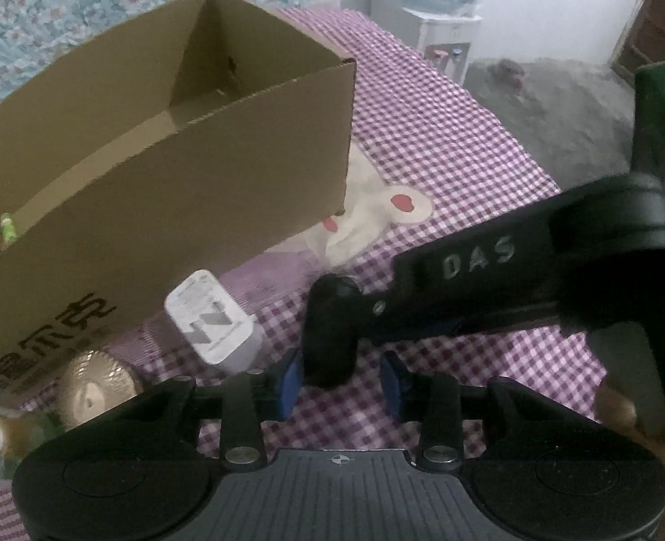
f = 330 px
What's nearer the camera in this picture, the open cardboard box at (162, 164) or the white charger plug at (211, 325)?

open cardboard box

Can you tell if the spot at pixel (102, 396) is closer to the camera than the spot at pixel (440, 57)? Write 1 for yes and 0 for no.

1

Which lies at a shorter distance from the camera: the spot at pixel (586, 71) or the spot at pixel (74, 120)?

spot at pixel (74, 120)

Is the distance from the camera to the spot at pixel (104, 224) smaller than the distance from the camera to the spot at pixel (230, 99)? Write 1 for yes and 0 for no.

1

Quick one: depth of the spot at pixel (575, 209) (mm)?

62

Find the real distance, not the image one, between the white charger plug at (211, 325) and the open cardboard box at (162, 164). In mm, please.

69

